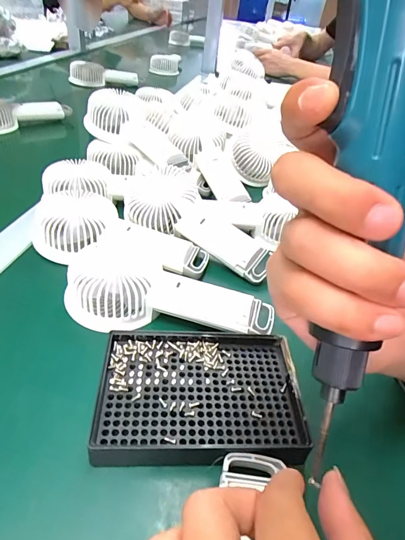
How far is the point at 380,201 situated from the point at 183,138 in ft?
1.305

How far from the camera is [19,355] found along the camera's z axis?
1.854 ft

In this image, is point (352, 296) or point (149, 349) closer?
point (352, 296)

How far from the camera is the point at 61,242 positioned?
0.351 metres

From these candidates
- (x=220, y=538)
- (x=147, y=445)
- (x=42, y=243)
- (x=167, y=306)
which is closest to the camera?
(x=220, y=538)

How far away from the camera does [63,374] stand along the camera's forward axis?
1.945ft

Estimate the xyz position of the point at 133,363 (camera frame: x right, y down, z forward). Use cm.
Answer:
(-5.1, 6.9, 26.3)

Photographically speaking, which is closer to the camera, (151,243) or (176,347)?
(176,347)

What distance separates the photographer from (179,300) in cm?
29.7

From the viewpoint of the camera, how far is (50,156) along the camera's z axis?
0.699 metres

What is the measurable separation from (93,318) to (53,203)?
0.136 m

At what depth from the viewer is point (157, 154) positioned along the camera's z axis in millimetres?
473

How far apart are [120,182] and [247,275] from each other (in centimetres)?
20.1

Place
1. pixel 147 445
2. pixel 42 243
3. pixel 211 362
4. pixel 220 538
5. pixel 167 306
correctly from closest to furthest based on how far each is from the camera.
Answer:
pixel 220 538 → pixel 147 445 → pixel 211 362 → pixel 167 306 → pixel 42 243

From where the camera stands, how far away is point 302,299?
5.48 inches

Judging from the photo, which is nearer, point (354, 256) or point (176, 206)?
point (354, 256)

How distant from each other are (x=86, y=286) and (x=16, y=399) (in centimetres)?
37.6

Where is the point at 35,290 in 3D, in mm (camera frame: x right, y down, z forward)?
(-267, 33, 568)

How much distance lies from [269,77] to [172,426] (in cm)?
109.6

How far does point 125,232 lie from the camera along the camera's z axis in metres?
0.359

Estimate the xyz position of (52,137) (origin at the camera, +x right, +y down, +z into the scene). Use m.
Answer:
(-0.282, -0.250, 0.674)

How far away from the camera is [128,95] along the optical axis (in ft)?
1.672

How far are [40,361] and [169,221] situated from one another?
1.191 ft
